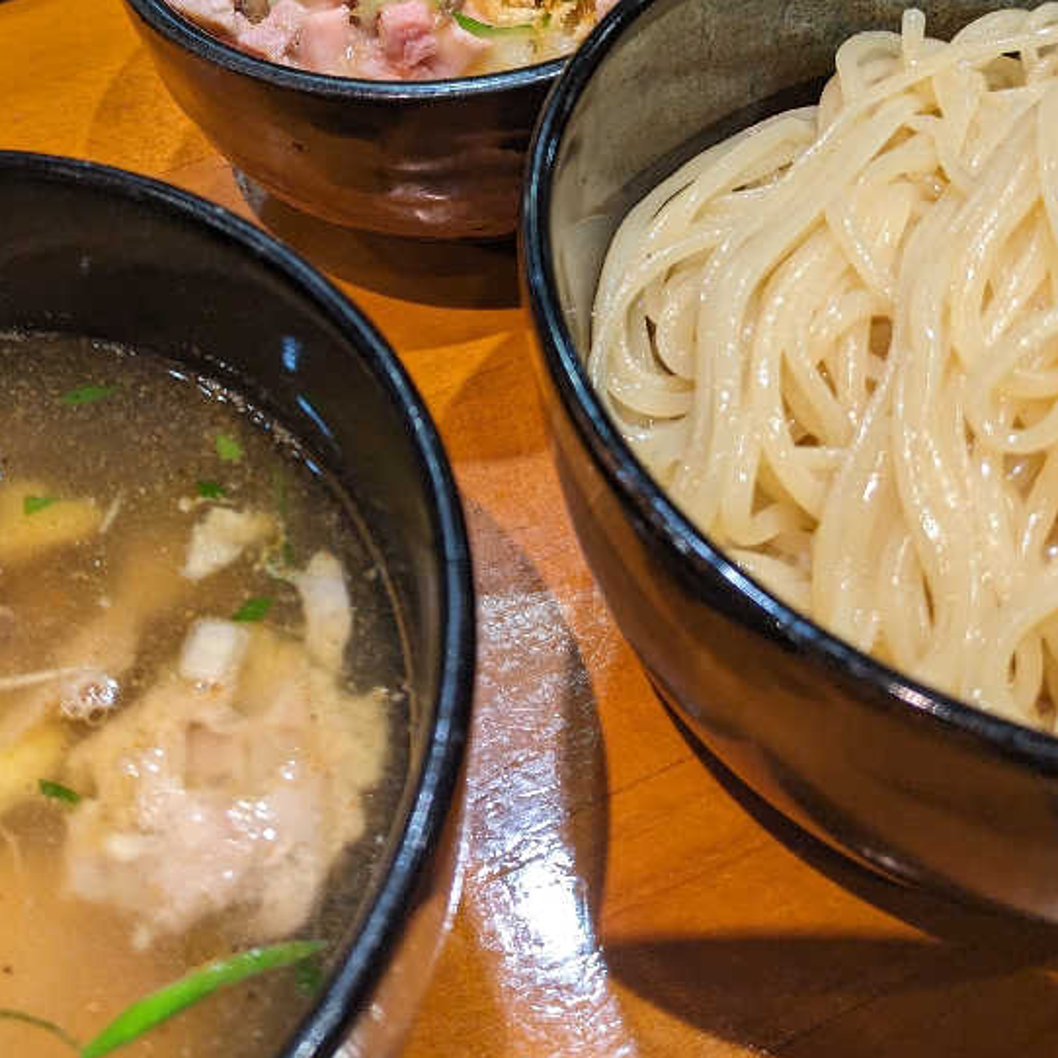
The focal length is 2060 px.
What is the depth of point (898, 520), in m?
0.324
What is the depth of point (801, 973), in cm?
32.9
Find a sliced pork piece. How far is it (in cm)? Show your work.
Location: (229, 793)
Edge pixels: (82, 896), (377, 697)
Size in pixels = √((377 - 82)² + (896 - 697)²) = 356 px
Actual size ≈ 5.3 cm
Depth = focal length · actual size / size in pixels = 2060 · 5.3 / 356 = 30.7 cm
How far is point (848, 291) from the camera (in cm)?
35.0
